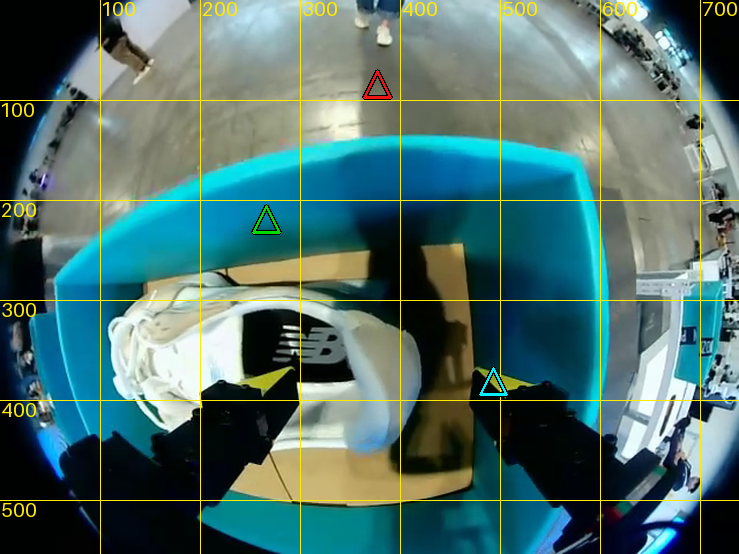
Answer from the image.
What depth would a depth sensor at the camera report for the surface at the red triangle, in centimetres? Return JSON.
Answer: {"estimate_cm": 97.6}
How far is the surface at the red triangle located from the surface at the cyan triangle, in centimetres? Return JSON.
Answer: {"estimate_cm": 142.1}
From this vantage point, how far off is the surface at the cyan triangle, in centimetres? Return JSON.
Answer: {"estimate_cm": 8.9}
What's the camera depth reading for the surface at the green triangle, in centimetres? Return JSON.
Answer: {"estimate_cm": 9.4}
